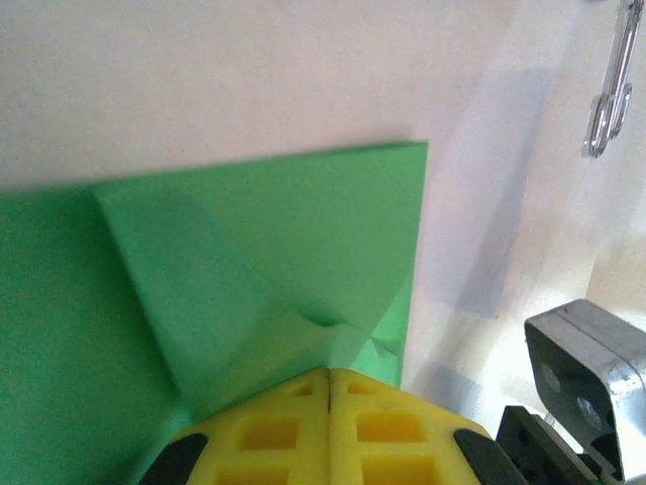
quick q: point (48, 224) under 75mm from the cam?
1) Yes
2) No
1) Yes
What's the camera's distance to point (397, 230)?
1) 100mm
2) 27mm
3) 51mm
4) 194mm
1) 100mm
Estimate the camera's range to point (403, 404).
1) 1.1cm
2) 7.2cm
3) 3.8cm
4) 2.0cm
2) 7.2cm
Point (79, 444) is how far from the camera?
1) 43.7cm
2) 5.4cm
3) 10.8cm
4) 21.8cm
2) 5.4cm
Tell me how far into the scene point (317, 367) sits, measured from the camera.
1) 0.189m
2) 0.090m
2) 0.090m
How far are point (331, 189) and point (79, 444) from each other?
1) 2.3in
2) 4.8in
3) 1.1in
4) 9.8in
1) 2.3in
